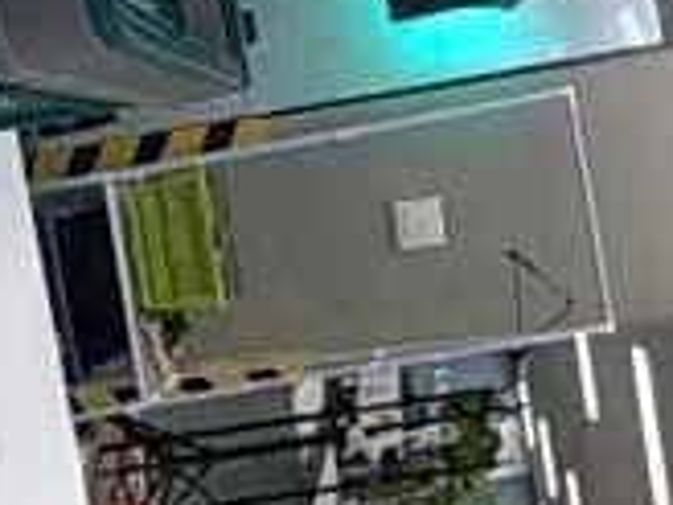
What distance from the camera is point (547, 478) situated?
6.82 m

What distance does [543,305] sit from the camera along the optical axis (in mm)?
2331

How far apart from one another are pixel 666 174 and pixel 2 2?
7.170 feet

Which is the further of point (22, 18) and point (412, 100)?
point (412, 100)

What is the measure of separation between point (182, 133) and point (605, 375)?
512.5 cm

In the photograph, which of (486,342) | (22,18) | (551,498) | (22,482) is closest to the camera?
(22,18)

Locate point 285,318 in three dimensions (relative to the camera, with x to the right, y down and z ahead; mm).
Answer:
(-138, 174, 2403)

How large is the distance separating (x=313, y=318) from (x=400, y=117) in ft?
1.91

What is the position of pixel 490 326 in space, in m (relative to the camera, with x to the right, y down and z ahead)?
(0.401, 0.191, 2.349)

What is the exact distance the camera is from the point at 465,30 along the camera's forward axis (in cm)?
234.7

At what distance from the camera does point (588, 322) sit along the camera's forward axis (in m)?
2.25

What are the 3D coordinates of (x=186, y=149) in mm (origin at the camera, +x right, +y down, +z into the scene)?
(-401, -275, 2372)

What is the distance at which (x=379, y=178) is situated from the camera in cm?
235.6

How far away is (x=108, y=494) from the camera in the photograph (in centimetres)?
297.1

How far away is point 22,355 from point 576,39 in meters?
1.94

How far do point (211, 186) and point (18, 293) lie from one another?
138.4cm

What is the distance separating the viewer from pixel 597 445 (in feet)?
22.15

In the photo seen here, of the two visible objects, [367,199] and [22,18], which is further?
[367,199]

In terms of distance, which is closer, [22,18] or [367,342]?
[22,18]

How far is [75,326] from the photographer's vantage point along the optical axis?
7.212 ft

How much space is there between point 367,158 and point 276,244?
333 mm

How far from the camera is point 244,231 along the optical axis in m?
2.40

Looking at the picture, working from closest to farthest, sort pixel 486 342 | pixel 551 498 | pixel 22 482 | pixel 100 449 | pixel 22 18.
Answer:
1. pixel 22 18
2. pixel 22 482
3. pixel 486 342
4. pixel 100 449
5. pixel 551 498
